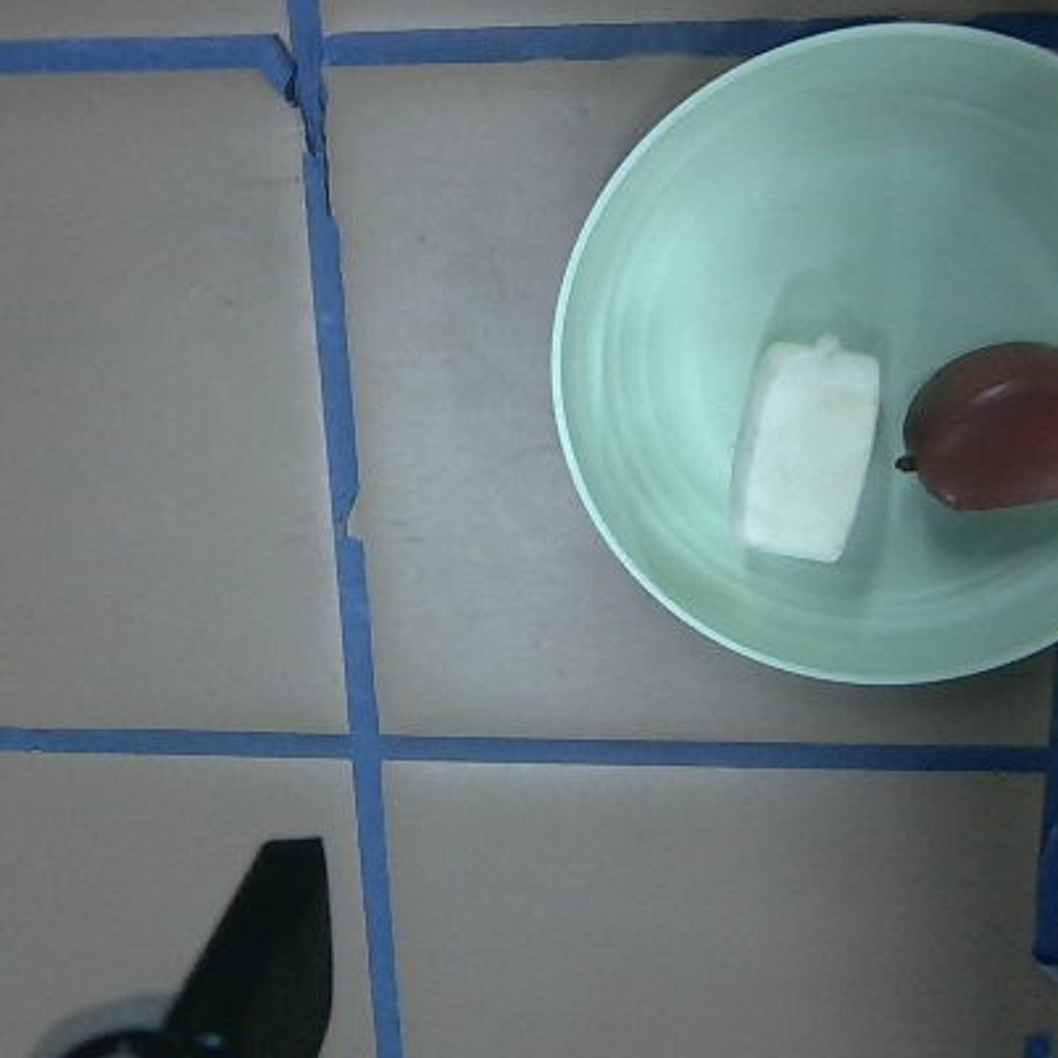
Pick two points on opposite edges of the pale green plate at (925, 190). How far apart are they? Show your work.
Real size ≈ 19.7 cm
Opposite edges: (897, 25), (897, 680)
Apparent size = 680 − 25 = 655 px
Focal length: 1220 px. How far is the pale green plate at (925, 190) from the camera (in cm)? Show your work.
Depth = focal length × real size / apparent size = 1220 × 19.7 / 655 = 36.7 cm
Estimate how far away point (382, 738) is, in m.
0.43
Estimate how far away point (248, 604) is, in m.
0.42
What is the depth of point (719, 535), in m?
0.40
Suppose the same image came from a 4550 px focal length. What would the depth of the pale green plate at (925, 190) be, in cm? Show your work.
Depth = focal length × real size / apparent size = 4550 × 19.7 / 655 = 136.8 cm
